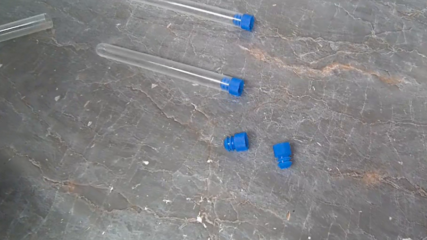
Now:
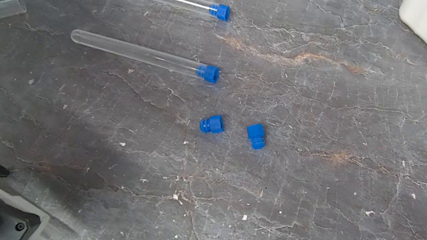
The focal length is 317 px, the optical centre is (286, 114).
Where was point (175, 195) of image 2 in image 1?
[199, 218]
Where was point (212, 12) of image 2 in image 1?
[235, 22]
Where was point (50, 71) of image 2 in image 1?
[75, 87]
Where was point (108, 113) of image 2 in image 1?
[132, 130]
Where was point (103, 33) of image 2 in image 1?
[126, 47]
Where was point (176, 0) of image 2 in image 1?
[199, 10]
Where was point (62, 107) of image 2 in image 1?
[87, 124]
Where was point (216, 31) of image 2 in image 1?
[240, 42]
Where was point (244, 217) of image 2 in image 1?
out of view
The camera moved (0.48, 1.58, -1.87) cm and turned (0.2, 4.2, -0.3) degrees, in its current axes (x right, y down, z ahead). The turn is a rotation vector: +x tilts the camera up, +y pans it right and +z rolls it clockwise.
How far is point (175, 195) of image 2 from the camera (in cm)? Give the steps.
Same point in image 1: (199, 218)
Lens distortion: small, but non-square pixels can throw off triangulation
Estimated depth: about 28.5 cm
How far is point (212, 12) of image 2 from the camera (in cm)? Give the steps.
Same point in image 1: (235, 22)
Lens distortion: small, but non-square pixels can throw off triangulation
Estimated depth: about 37.0 cm
